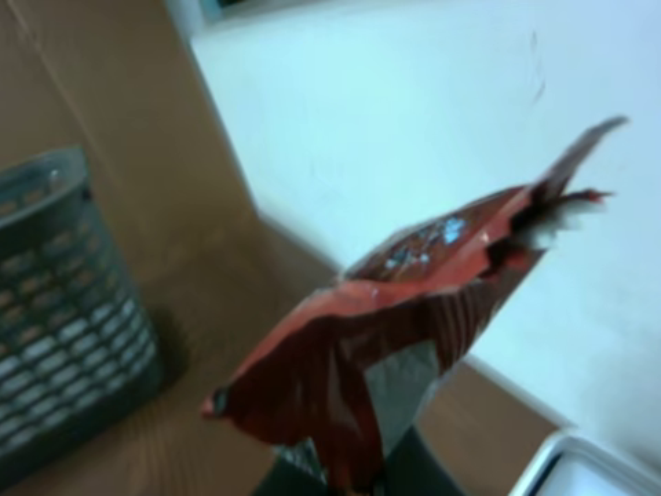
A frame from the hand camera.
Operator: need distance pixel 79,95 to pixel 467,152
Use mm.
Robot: 673 millimeters
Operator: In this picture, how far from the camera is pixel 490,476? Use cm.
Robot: 36 centimeters
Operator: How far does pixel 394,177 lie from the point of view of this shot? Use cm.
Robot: 42 centimeters
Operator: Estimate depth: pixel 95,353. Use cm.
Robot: 50 centimeters
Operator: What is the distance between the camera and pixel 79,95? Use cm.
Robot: 73 centimeters
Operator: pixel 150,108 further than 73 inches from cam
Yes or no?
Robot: No
